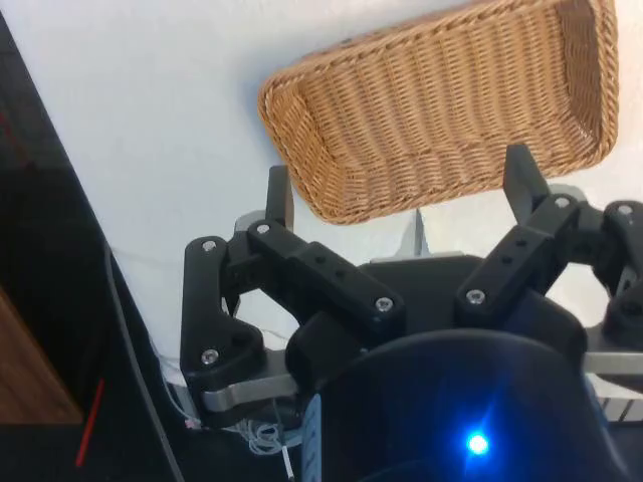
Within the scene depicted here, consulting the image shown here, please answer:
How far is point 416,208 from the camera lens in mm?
699

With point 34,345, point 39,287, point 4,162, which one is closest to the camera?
point 34,345

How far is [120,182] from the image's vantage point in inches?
26.88

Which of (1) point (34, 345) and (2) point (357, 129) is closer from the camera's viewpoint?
(2) point (357, 129)

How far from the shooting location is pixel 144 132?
2.081ft

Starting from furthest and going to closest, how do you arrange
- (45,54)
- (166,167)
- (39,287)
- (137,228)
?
1. (39,287)
2. (137,228)
3. (166,167)
4. (45,54)

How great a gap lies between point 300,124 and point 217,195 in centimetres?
15.8

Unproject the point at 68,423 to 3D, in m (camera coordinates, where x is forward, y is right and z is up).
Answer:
(1.140, -0.471, -0.318)

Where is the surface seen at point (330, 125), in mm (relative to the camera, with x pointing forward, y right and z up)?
(604, 6, 125)

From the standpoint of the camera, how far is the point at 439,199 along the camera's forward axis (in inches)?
24.52

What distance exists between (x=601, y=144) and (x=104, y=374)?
100.8cm

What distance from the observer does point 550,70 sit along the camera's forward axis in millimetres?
565

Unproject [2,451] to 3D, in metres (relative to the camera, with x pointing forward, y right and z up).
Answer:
(1.140, -0.595, -0.371)

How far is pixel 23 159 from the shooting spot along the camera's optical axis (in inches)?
64.06

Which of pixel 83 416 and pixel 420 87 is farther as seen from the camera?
pixel 83 416

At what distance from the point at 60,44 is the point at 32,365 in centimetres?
61.6

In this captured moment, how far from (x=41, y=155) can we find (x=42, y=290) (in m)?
0.414

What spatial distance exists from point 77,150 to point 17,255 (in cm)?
97.4

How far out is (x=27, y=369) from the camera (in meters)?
1.008

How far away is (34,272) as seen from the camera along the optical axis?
1451 mm

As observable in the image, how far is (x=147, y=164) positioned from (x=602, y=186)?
49.7 centimetres

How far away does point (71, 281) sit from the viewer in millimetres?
1447

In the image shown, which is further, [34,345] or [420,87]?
[34,345]
